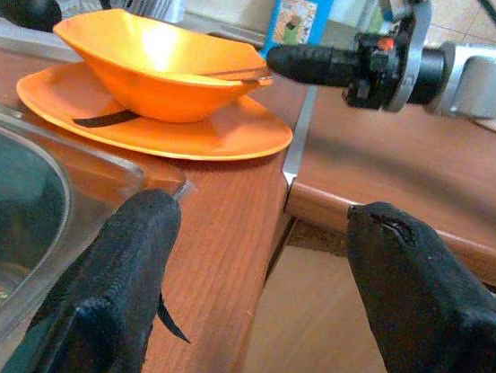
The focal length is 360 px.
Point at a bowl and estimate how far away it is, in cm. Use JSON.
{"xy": [137, 53], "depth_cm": 37.3}
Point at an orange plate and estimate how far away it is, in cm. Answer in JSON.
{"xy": [63, 93], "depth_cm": 30.1}
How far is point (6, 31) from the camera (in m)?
0.390
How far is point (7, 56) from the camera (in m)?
0.385
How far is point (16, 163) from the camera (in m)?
0.257
